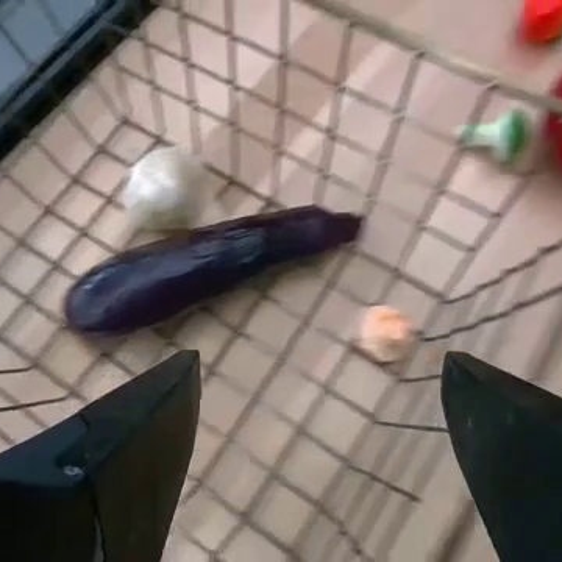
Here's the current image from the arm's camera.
Should you shift left or right to be lined up with the eggplant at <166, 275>?
left
Which way and how far, horizontally and vertically, to line the fingers up with the whitish garlic bulb at <166, 189>? [mm] Just the number. Count right and up as positive.
(-70, +13)
what's the forward distance to the eggplant from the fingertips along the gripper's axis
[mm] Just the number.
140
